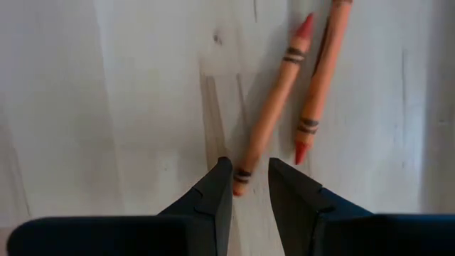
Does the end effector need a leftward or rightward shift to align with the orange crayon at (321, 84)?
Right.
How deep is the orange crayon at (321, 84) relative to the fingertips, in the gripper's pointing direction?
0.9 cm.
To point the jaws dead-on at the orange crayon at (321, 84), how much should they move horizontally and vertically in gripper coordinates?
3.0 cm right, 3.8 cm up.
